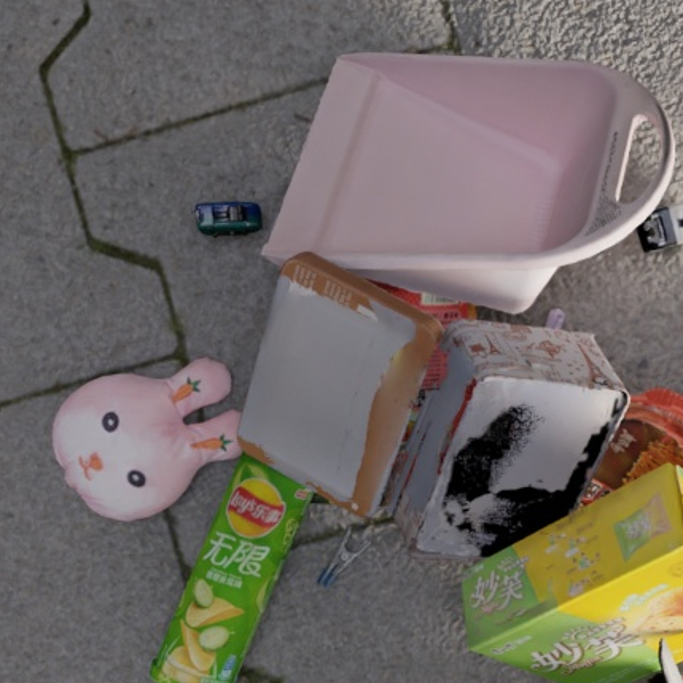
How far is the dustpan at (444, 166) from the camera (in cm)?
110.4
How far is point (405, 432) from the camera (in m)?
1.029
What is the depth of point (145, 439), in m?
1.179
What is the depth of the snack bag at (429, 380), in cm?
119.1
